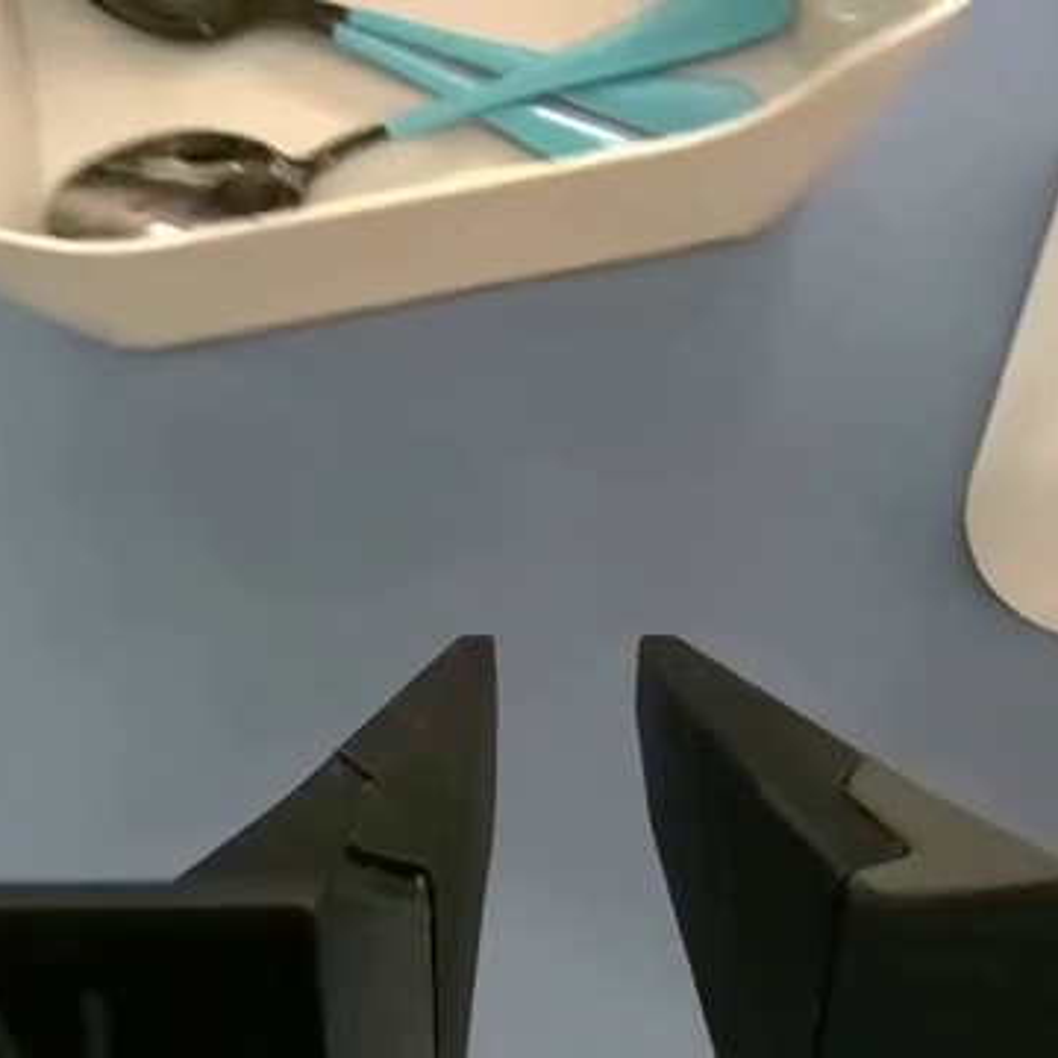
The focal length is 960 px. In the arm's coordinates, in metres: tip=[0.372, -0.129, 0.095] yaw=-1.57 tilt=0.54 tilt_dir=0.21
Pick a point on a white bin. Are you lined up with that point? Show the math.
White bin: pixel (22, 83)
Going straight down, the gripper lands at: (607, 687)
Offset right in the picture ≈ -0.137 m
Offset up in the picture ≈ 0.141 m
Picture right, in the arm's axes = (cos(yaw), sin(yaw)) = (cos(-1.57), sin(-1.57)) = (0.001, -1.000)
Picture up, in the arm's axes = (-sin(yaw), cos(yaw)) = (1.000, 0.001)
Move = offset right × picture right + offset up × picture up = -0.137 × (0.001, -1.000) + 0.141 × (1.000, 0.001) = (0.141, 0.137) m
Goal = tip + move = (0.372, -0.129) + (0.141, 0.137) = (0.513, 0.008) m
Length of the move = √(0.141² + 0.137²) = 0.197 m
Lined up (within 0.02 m)? 0.197 ≥ 0.02, so no
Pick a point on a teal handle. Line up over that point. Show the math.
Teal handle: pixel (656, 104)
Going straight down, the gripper lands at: (607, 687)
Offset right in the picture ≈ 0.013 m
Offset up in the picture ≈ 0.131 m
Picture right, in the arm's axes = (cos(yaw), sin(yaw)) = (cos(-1.57), sin(-1.57)) = (0.001, -1.000)
Picture up, in the arm's axes = (-sin(yaw), cos(yaw)) = (1.000, 0.001)
Move = offset right × picture right + offset up × picture up = 0.013 × (0.001, -1.000) + 0.131 × (1.000, 0.001) = (0.131, -0.013) m
Goal = tip + move = (0.372, -0.129) + (0.131, -0.013) = (0.503, -0.142) m
Length of the move = √(0.131² + (-0.013)²) = 0.132 m
Lined up before the move (within 0.02 m)? 0.132 ≥ 0.02, so no
